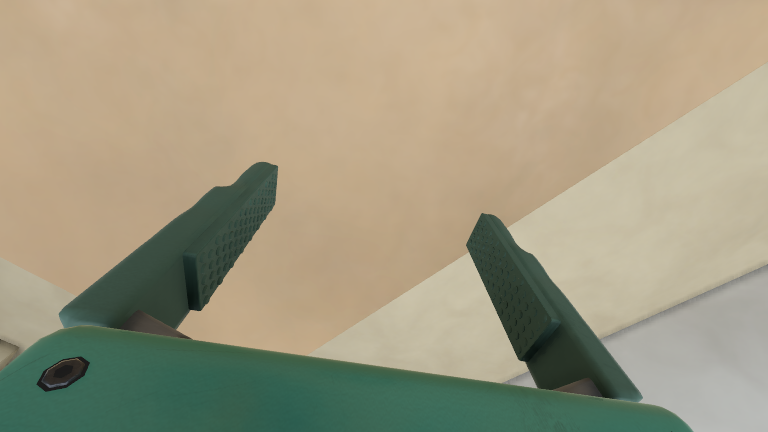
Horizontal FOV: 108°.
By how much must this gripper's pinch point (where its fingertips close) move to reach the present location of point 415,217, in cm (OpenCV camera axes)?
(3.4, 0.5, 13.5)

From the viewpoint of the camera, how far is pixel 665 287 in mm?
1398

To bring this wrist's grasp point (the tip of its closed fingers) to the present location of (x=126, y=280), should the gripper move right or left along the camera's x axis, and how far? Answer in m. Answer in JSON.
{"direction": "left", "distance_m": 0.054}

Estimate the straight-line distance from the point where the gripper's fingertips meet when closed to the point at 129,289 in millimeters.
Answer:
103

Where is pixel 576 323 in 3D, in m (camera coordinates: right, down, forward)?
(0.060, 0.034, 0.088)

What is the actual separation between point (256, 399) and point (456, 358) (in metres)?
1.858

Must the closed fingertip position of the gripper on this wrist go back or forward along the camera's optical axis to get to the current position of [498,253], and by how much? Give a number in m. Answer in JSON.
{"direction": "back", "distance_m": 0.022}

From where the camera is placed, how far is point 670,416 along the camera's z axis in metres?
0.053

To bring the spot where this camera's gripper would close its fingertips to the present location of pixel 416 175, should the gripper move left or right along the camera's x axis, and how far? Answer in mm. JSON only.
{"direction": "right", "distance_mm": 32}

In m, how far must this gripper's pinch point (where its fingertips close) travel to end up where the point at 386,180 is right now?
0.119

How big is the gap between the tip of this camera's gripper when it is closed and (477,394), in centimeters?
10.7

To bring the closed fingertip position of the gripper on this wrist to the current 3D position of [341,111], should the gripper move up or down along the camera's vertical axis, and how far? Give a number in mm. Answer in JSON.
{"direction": "up", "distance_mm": 82}

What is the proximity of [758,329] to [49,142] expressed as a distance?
87.45 inches

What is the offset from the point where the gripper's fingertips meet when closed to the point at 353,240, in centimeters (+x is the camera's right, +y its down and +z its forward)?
(-3.0, 2.9, 14.8)

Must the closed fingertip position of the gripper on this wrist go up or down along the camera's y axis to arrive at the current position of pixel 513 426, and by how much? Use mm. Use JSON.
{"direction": "down", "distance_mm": 36}

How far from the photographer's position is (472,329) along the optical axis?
152.8 cm

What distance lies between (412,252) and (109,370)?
0.903ft

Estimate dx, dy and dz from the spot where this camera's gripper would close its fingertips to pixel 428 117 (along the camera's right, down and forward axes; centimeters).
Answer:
(3.9, -7.9, 8.9)

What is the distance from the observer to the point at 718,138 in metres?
1.036

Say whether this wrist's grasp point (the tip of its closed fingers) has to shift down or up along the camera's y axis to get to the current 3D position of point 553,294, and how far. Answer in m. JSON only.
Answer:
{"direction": "down", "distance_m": 0.031}
